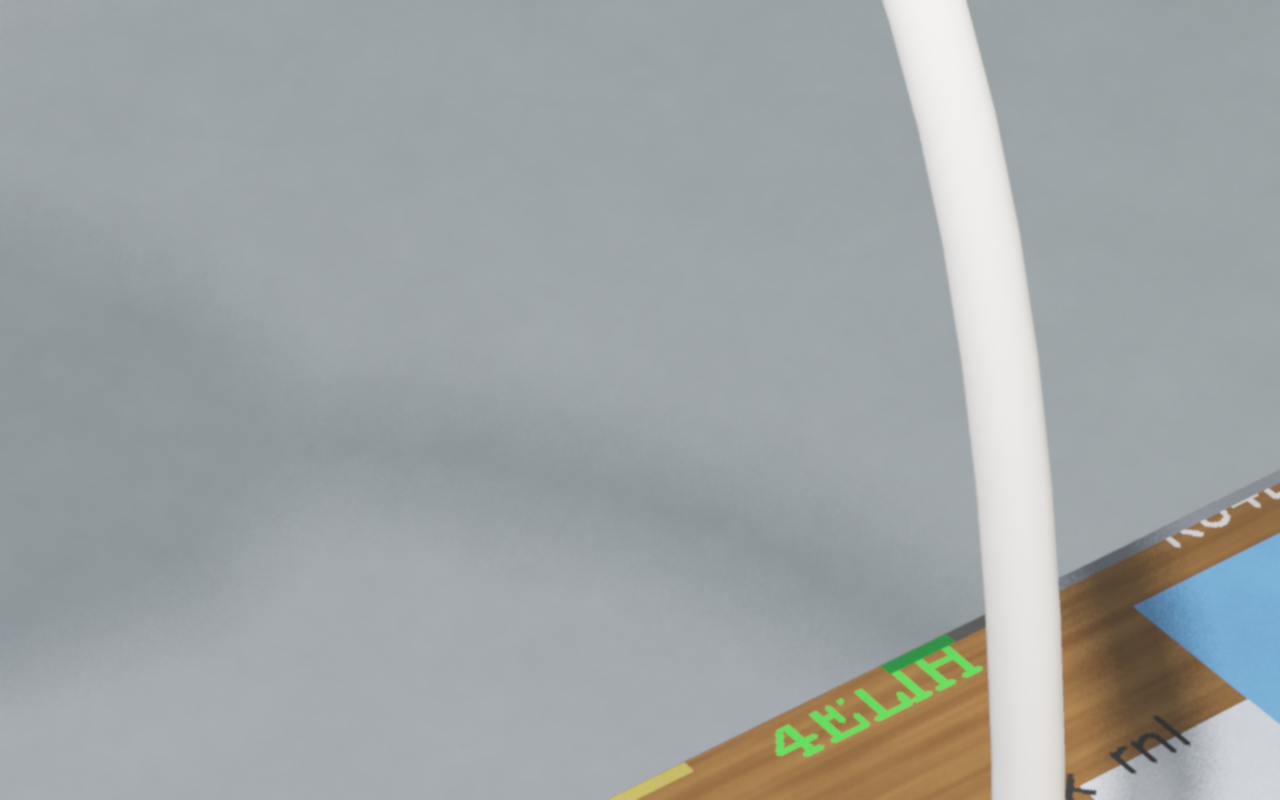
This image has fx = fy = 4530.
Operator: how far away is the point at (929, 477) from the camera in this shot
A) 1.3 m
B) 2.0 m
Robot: B)
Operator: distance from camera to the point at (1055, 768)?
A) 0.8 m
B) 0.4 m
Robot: A)
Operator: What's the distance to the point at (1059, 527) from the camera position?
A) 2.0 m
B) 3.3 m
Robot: A)
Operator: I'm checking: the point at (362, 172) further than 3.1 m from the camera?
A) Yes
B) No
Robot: B)
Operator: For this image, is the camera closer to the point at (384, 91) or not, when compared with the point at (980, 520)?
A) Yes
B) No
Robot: B)
